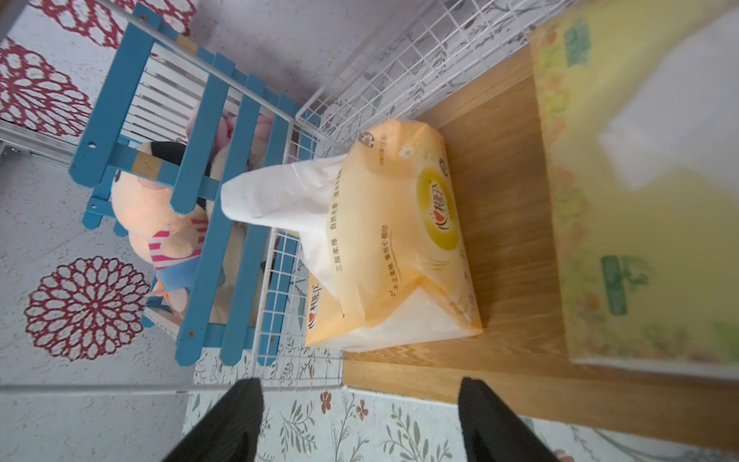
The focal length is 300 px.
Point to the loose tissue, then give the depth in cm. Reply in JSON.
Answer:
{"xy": [269, 195], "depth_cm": 18.6}

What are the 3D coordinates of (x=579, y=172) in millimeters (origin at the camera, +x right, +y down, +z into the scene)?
(68, -18, 98)

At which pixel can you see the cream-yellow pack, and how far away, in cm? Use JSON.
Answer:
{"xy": [396, 227], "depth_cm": 14.8}

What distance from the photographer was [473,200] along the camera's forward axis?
186mm

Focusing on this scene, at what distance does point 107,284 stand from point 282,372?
464mm

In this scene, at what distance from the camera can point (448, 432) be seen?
17.2cm

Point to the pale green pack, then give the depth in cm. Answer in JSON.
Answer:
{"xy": [670, 223], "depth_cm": 7.7}

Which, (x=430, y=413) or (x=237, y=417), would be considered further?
(x=430, y=413)

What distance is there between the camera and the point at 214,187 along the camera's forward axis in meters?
0.309

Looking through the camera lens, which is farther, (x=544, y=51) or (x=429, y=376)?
(x=429, y=376)

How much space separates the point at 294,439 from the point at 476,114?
298mm

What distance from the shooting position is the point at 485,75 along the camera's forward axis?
0.689 ft

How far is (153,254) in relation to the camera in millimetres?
318

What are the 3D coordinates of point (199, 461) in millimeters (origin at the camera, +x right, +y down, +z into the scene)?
(-37, 46, 62)

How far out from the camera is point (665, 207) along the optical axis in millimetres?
78

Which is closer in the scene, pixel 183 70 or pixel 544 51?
pixel 544 51

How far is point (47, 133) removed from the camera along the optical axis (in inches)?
19.67

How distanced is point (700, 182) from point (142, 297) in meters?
0.745

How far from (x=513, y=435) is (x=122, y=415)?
0.698m

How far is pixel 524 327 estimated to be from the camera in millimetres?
146
